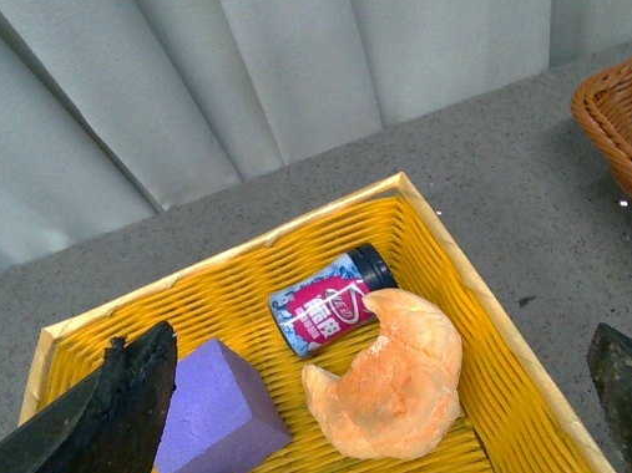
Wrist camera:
In this photo, of point (490, 148) and point (171, 350), the more distant one is point (490, 148).
In this photo, of point (387, 365) and point (141, 196), the more distant one is point (141, 196).
In this photo, of point (375, 396) and point (556, 39), the more distant one is point (556, 39).
